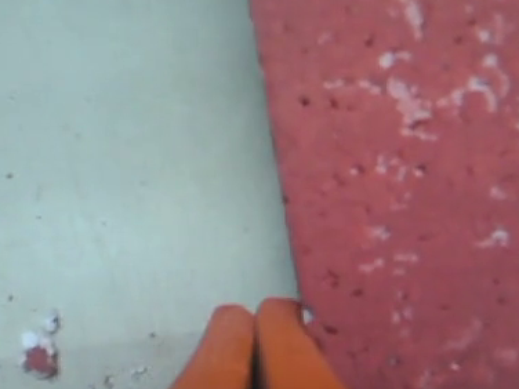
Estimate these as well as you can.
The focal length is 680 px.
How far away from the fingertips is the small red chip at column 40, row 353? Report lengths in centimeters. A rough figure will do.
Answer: The fingertips are 6 centimetres from the small red chip at column 40, row 353.
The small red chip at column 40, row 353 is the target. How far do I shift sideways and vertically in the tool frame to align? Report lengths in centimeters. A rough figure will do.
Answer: The in-plane displacement from the gripper axis to the small red chip at column 40, row 353 amounts to 5 centimetres to the left and 2 centimetres down.
